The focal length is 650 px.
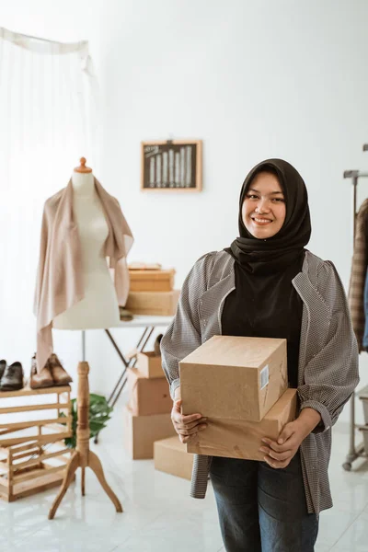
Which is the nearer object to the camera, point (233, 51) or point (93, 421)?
point (93, 421)

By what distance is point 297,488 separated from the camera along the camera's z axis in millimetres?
1546

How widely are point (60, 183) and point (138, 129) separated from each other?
72 centimetres

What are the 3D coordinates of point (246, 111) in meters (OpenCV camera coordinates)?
(0.43, -1.13, 4.46)

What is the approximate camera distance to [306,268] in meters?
1.62

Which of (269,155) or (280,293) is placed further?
(269,155)

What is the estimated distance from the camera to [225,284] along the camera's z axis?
5.46 ft

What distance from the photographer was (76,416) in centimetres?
340

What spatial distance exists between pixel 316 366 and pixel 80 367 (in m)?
1.66

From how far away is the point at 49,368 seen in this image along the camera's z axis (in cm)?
329

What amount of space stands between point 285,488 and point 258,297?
0.46 metres

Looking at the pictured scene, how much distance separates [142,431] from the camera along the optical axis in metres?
3.63

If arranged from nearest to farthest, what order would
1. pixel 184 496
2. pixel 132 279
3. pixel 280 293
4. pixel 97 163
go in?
pixel 280 293, pixel 184 496, pixel 132 279, pixel 97 163

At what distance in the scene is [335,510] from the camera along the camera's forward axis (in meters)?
2.99

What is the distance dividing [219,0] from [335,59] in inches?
36.7

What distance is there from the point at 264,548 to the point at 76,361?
339 cm

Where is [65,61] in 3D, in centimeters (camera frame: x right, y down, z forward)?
(-82, -149, 450)

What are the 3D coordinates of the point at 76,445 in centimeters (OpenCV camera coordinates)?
(-49, 78, 300)

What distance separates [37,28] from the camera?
4637mm

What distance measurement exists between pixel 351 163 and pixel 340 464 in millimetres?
1901

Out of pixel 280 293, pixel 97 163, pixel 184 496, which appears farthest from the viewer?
pixel 97 163

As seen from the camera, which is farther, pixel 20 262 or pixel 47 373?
pixel 20 262

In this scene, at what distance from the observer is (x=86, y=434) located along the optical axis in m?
3.00
